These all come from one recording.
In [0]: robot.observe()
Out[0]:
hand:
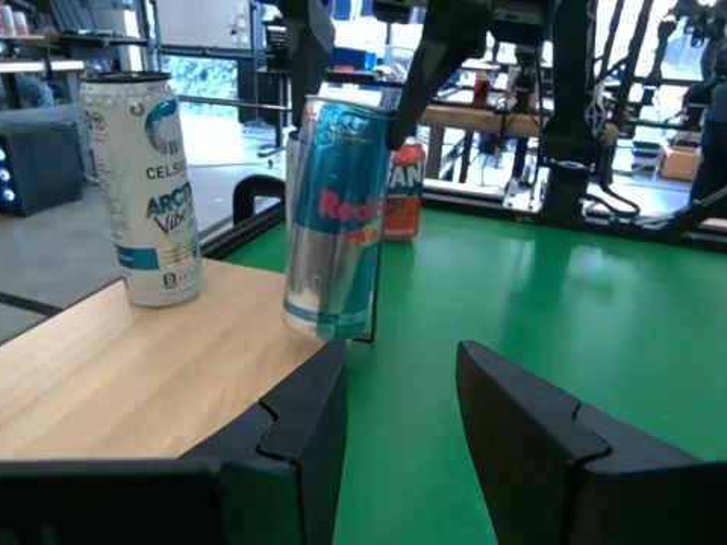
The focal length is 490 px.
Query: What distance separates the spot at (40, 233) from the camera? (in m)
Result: around 3.02 m
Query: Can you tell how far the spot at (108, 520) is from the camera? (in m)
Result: around 0.04 m
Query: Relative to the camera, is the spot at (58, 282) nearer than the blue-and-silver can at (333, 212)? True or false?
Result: false
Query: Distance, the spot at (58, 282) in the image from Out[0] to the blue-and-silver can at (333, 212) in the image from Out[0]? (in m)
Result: around 2.66 m
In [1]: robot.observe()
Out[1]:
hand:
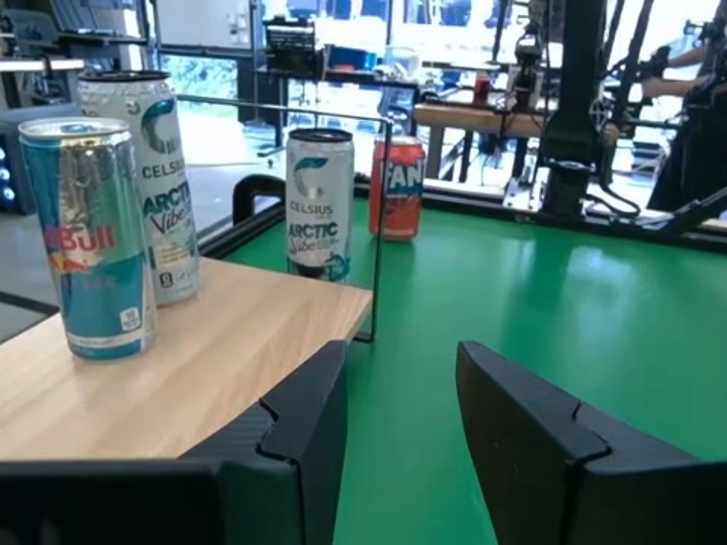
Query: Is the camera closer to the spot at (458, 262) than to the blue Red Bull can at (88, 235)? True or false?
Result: false
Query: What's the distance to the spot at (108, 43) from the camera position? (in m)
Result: around 4.15 m
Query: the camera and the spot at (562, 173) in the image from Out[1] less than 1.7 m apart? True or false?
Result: true
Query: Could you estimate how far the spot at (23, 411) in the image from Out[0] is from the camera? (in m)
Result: around 0.26 m
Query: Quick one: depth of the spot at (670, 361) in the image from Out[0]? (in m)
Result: around 0.43 m
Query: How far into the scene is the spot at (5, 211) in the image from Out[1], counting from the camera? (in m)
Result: around 3.32 m
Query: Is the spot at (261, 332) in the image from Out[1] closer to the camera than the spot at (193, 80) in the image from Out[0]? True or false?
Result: true
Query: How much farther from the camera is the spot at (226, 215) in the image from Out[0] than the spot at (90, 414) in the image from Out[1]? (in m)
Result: 3.02 m
